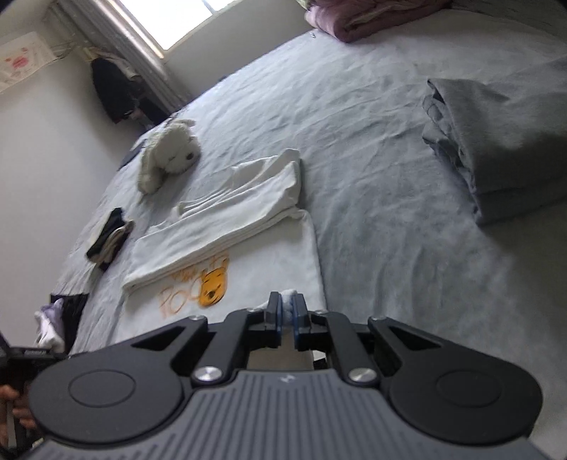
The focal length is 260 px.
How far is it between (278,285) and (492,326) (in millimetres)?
190

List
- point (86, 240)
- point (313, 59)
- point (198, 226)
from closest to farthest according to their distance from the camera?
point (198, 226)
point (313, 59)
point (86, 240)

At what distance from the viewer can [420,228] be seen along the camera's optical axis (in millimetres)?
203

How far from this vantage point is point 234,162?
0.481 m

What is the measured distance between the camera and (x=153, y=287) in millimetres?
371

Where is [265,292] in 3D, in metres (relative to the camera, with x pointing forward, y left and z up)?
(0.252, 0.019, -0.056)

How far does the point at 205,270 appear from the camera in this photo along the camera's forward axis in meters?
0.323

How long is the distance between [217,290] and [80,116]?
254.8 centimetres

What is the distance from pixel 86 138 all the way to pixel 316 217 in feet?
8.135

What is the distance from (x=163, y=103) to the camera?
87.35 inches

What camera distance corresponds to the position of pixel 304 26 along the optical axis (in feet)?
5.782

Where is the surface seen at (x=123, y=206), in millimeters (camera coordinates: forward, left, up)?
(799, 567, 101)

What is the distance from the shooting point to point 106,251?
1.800 feet

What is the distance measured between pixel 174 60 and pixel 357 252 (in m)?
2.722

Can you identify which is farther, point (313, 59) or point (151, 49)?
point (151, 49)

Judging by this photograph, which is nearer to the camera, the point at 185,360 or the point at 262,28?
the point at 185,360

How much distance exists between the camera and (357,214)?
0.251 metres

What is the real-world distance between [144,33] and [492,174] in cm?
300.6

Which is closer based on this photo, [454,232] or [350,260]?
[454,232]

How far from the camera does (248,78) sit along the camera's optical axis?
0.969 metres

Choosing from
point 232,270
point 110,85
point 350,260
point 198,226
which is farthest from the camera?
point 110,85

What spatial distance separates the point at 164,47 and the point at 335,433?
3.011 meters

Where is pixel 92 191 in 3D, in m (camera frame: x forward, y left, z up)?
(1.758, 1.613, 0.366)
